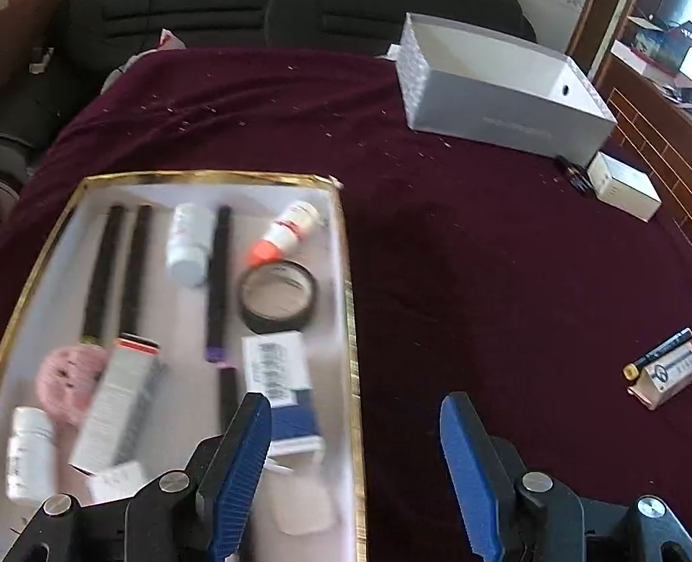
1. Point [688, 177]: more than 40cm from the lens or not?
yes
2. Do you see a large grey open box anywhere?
yes
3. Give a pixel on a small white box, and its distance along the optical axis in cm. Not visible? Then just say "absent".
[624, 183], 45.9cm
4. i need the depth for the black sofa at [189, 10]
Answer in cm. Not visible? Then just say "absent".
110.6
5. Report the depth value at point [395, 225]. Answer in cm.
37.5
